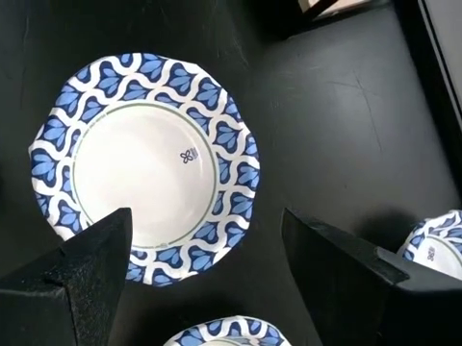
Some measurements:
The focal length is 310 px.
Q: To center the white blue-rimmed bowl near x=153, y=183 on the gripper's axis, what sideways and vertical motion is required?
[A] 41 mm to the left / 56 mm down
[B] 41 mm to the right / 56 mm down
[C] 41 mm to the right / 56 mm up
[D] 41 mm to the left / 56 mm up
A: [A] 41 mm to the left / 56 mm down
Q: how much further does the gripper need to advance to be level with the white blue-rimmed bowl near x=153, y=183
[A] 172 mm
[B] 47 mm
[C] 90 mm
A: [A] 172 mm
